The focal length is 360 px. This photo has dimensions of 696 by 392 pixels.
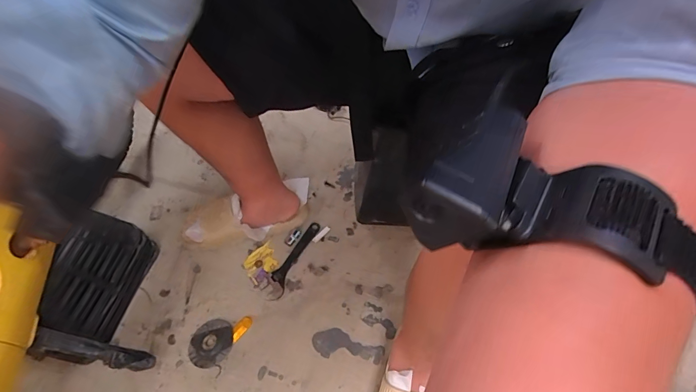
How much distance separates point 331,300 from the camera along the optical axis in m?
0.75

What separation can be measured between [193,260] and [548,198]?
2.708 ft

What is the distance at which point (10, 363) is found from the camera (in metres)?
0.49

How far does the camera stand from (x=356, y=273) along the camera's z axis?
2.547 ft

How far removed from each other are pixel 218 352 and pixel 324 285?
23.7cm

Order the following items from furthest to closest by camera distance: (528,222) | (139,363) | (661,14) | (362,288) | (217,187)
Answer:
(217,187)
(362,288)
(139,363)
(661,14)
(528,222)

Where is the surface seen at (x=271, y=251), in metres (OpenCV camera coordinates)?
(-0.174, 0.126, 0.825)

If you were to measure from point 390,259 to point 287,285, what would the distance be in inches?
8.86

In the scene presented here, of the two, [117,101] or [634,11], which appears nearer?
[634,11]

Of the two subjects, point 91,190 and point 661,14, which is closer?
point 661,14

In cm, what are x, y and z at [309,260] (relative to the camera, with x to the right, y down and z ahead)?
(-8.4, 14.3, 81.0)

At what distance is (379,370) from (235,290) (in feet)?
1.11

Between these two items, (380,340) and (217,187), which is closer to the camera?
(380,340)

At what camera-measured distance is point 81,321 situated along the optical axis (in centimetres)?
65.8

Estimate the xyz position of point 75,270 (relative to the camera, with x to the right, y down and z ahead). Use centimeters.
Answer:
(-48.8, 13.3, 65.4)

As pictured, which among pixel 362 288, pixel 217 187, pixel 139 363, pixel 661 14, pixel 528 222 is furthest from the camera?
pixel 217 187

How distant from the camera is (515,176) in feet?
0.47

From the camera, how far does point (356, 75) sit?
19.12 inches

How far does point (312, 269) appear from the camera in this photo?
2.608ft

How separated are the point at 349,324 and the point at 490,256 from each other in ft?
2.02

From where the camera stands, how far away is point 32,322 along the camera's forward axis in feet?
1.79

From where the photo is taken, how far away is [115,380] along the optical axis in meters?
0.69

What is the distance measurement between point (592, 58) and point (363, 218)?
2.034ft
